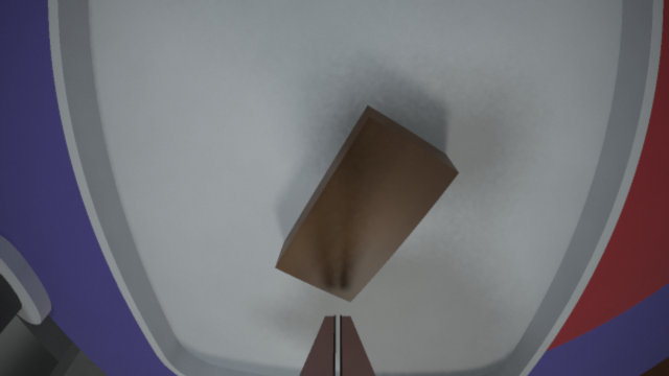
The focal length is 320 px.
Is the spot at pixel (171, 200) further away from the camera than the block at (365, 206)? True or false? true
How far apart, point to point, are the block at (365, 206) and the tray at (269, 118) in centimetres? 4.3
The tray at (269, 118) — depth in centimetres? 10.3
How far apart are the spot at pixel (187, 239) and the spot at pixel (436, 210) in real space, point to point in centimetres? 10.5
Please tell me whether the spot at pixel (591, 358) or the spot at pixel (436, 210) is farther from the camera. spot at pixel (591, 358)
